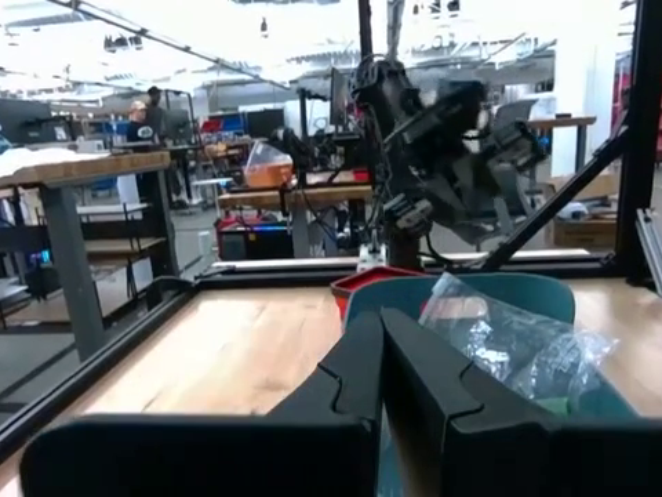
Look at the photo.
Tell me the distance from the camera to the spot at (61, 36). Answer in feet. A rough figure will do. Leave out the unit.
15

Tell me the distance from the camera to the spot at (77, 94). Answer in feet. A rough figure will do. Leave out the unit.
16

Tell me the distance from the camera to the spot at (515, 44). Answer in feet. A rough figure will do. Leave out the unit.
15

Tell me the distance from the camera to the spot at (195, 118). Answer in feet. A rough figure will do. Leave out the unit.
16

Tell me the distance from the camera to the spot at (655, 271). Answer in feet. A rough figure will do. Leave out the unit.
2

